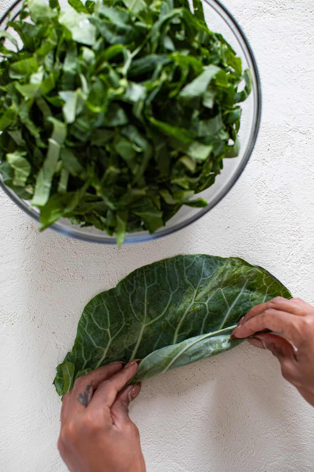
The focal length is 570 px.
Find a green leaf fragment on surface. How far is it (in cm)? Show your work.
Position in the image: (169, 315)
Opposite edges: (58, 366), (271, 275)
Span in pixels = sqrt((271 - 58)^2 + (366 - 275)^2) = 232 px
Physical span ≈ 26.0 cm
Distance from the camera = focal length * physical span / span in pixels = 570 * 26.0 / 232 = 63.9 cm
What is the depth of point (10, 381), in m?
0.659
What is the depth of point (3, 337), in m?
0.659
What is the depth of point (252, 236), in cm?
64.8
